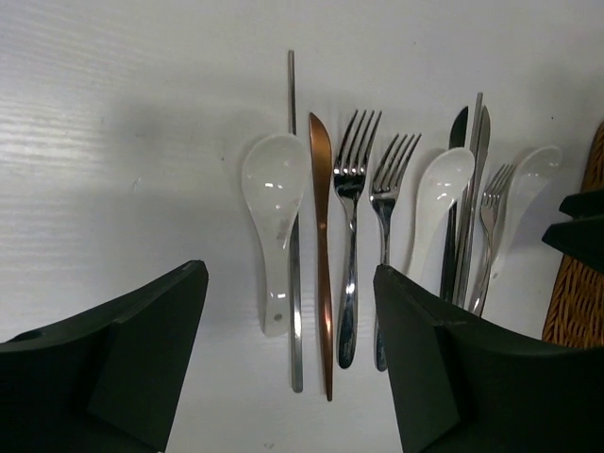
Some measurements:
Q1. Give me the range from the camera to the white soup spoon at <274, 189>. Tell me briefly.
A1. The distance between the lens and the white soup spoon at <274, 189> is 231 mm.

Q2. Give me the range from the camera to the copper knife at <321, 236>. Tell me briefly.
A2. The distance between the lens and the copper knife at <321, 236> is 256 mm.

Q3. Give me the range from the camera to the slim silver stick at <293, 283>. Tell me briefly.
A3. The distance between the lens and the slim silver stick at <293, 283> is 255 mm.

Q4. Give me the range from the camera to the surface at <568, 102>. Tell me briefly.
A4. The distance between the lens and the surface at <568, 102> is 341 mm.

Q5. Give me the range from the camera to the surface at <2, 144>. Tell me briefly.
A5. The distance between the lens and the surface at <2, 144> is 176 mm.

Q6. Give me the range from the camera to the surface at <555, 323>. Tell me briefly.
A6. The distance between the lens and the surface at <555, 323> is 385 mm.

